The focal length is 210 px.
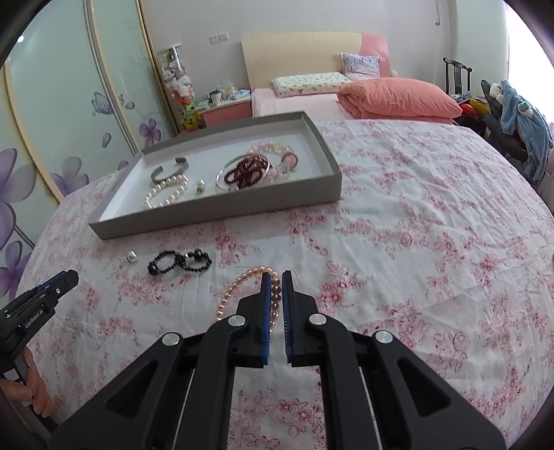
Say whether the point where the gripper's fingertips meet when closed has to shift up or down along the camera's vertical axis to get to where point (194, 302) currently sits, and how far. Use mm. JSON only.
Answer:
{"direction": "down", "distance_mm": 29}

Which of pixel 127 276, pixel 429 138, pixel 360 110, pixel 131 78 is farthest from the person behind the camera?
pixel 131 78

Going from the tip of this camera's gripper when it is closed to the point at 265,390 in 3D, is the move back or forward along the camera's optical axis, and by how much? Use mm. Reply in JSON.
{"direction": "back", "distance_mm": 20}

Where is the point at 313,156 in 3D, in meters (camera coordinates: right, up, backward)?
(0.050, 0.092, -0.278)

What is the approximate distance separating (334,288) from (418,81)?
1479 mm

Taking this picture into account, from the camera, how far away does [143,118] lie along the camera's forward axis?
1.371 m

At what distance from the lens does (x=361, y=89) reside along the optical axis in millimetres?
922

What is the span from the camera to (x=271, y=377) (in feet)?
0.379

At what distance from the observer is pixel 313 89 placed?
1444 mm

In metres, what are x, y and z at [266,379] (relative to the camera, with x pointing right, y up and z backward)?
(-0.006, -0.103, -0.115)

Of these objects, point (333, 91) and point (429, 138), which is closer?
point (429, 138)

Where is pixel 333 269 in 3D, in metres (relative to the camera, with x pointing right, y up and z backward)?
(0.046, -0.036, -0.165)

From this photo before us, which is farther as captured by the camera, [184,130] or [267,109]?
[184,130]

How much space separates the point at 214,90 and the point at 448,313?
2.316 m

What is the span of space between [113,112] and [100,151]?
341mm

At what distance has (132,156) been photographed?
4.170 feet

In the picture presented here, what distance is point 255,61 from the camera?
156.4 centimetres

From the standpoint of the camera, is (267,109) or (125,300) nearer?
(125,300)

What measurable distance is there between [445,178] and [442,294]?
0.587ft

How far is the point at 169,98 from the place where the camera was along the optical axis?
1.642m

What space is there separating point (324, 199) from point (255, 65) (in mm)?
2034

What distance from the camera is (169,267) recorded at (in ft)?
0.591

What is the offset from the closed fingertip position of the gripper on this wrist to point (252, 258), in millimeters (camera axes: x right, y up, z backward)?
(-22, 7, -55)

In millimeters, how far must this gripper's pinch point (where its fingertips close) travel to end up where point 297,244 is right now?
64

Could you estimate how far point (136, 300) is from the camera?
0.167 meters

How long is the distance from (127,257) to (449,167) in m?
0.447

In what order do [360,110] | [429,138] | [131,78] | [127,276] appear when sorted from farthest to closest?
1. [131,78]
2. [360,110]
3. [429,138]
4. [127,276]
